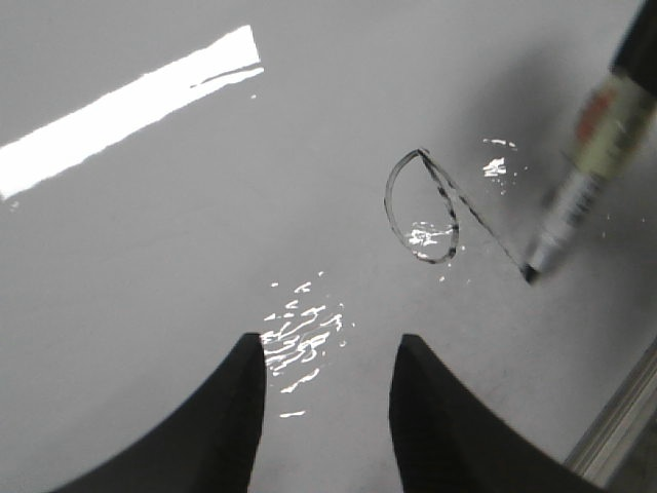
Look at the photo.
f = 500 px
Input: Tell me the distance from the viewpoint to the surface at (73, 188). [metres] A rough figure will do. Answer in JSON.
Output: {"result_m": 0.18}
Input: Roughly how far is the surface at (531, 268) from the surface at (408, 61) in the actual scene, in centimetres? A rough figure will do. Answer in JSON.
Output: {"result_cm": 12}
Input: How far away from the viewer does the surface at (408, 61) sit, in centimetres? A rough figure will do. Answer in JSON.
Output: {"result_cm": 25}
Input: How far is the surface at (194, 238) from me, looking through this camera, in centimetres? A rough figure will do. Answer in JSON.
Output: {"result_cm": 19}
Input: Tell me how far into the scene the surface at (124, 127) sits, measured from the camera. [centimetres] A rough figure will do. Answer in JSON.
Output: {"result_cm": 20}
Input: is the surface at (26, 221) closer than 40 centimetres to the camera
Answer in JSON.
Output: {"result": true}
